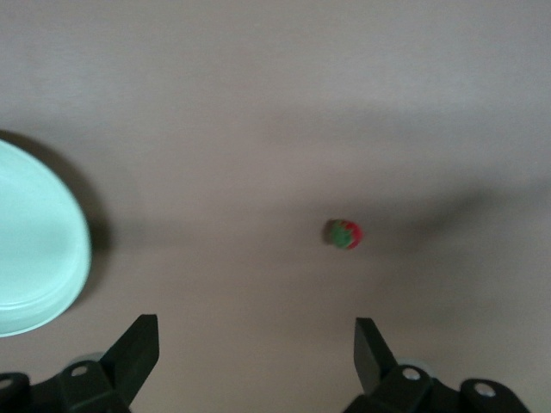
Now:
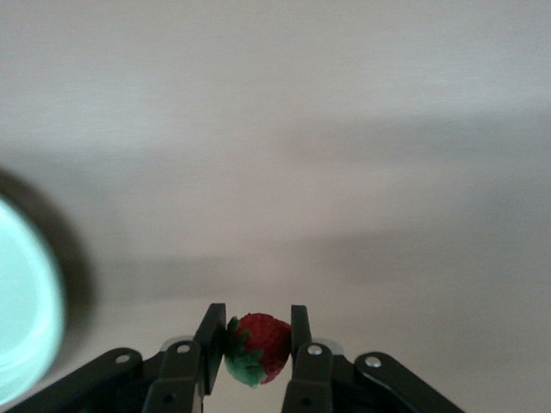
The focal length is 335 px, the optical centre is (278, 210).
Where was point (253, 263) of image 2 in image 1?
[237, 219]
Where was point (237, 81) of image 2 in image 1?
[230, 83]
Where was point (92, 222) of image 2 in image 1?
[113, 186]
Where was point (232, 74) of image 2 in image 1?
[227, 78]
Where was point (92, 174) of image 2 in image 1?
[114, 148]
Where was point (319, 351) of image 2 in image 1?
on the gripper
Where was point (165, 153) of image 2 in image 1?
[174, 134]
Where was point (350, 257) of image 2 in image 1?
[308, 215]
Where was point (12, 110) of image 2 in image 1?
[50, 95]
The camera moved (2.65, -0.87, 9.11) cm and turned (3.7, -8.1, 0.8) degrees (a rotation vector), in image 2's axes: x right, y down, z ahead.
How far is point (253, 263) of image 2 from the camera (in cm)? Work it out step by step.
In image 1: (237, 219)
Lens distortion: small
Corrected for the turn = (237, 219) rotated by (-3.7, 8.1, -0.8) degrees = (285, 241)
Disparity in x = 285 - 253 = 32 px
Pixels from centre = 285 - 278 = 7 px
Depth = (focal length × move right - pixels from centre × move ahead) / disparity = (335 × 2.65 - 7 × 9.11) / 32 = (887.75 - 63.77) / 32 = 823.98 / 32 = 25.7 cm
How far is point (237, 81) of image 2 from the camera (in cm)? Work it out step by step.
In image 1: (230, 83)
Lens distortion: small
Corrected for the turn = (230, 83) rotated by (-3.7, 8.1, -0.8) degrees = (277, 109)
Disparity in x = 277 - 237 = 40 px
Pixels from centre = 277 - 278 = -1 px
Depth = (focal length × move right - pixels from centre × move ahead) / disparity = (335 × 2.65 - (-1) × 9.11) / 40 = (887.75 - (-9.11)) / 40 = 896.86 / 40 = 22.4 cm
